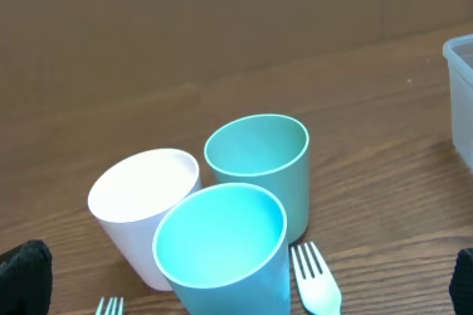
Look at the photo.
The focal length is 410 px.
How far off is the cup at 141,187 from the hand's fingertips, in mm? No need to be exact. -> 223
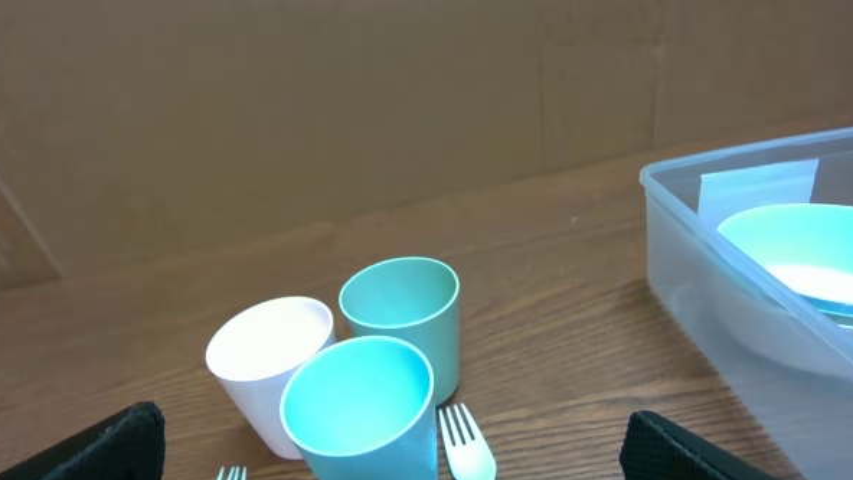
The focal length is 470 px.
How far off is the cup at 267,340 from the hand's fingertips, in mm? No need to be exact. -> 224
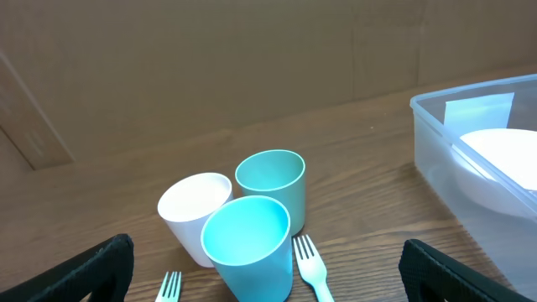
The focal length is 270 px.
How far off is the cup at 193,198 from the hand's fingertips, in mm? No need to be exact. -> 223
